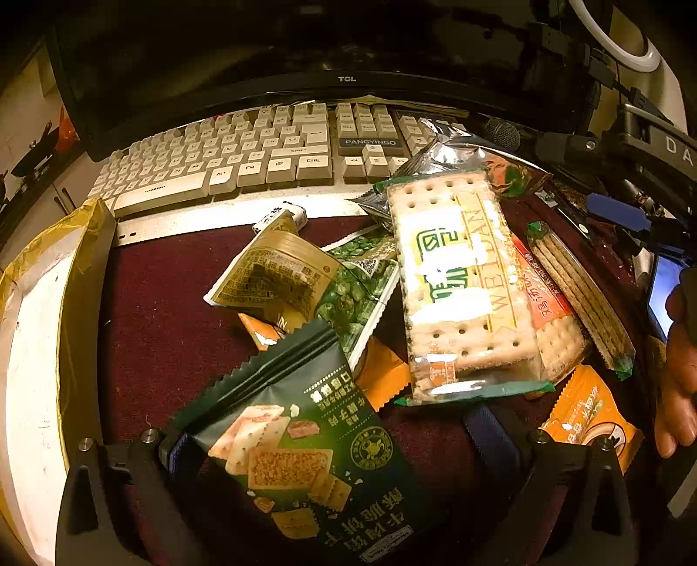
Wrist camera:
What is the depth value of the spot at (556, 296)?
Roughly 0.116 meters from the viewpoint.
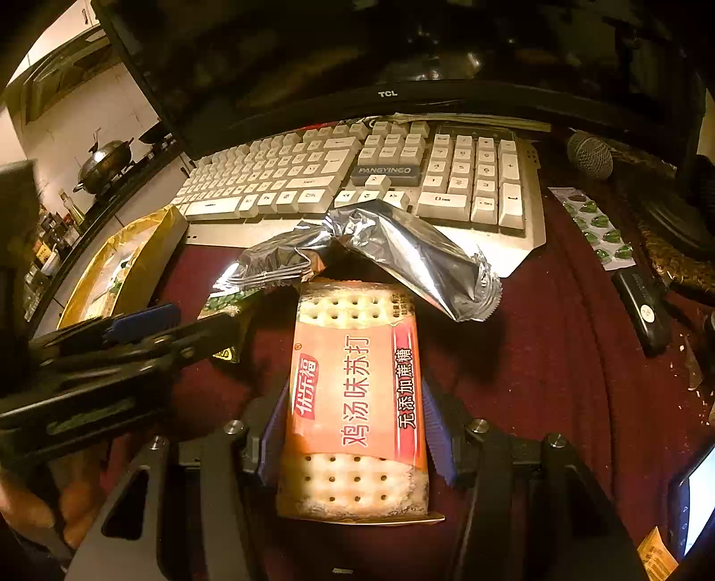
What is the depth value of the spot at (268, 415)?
Roughly 0.083 meters from the viewpoint.
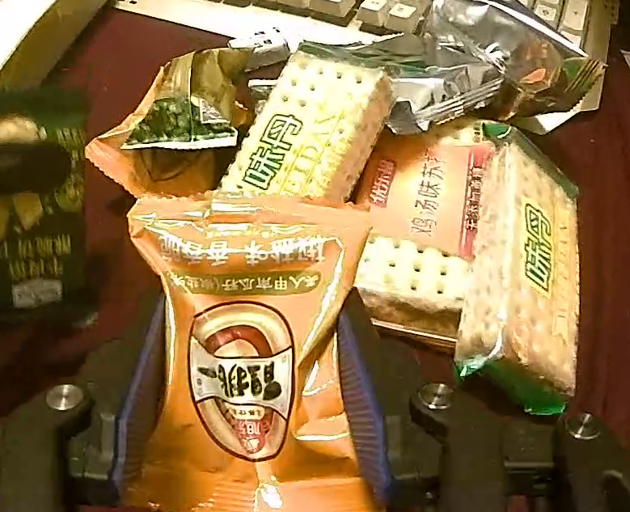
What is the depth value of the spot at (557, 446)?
Roughly 0.076 meters from the viewpoint.
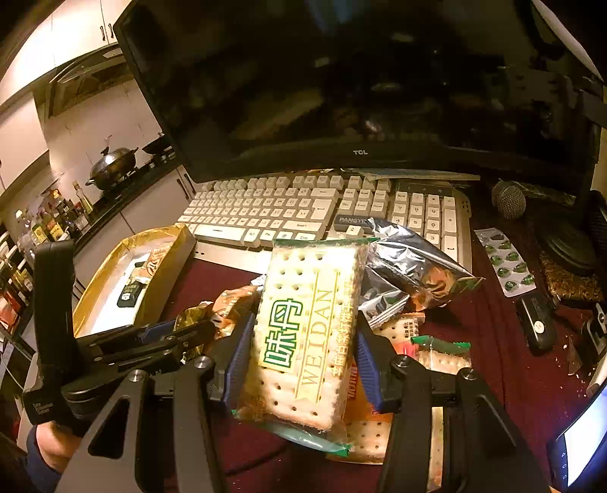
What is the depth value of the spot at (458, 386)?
Roughly 0.060 meters from the viewpoint.
